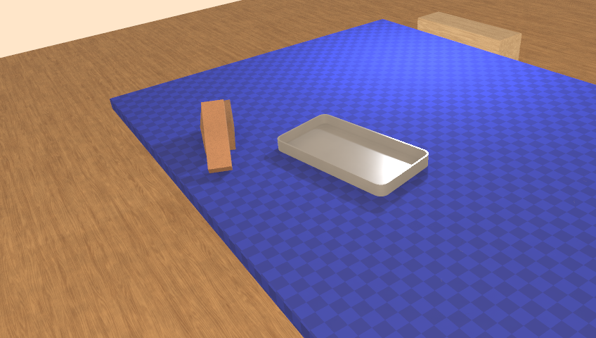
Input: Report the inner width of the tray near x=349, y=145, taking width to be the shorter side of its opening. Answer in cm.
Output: 13.3 centimeters
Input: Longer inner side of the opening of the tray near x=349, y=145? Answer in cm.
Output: 25.9 centimeters
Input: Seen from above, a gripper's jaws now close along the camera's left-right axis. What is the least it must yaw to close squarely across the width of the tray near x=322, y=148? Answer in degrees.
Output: 41°
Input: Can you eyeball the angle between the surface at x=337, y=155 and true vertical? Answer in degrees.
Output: 90°
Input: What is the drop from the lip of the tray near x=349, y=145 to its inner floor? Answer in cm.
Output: 2.0 centimeters
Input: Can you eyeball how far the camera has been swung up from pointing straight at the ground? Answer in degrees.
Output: 58°
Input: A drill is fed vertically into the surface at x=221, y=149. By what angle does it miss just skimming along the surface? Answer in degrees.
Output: 52°
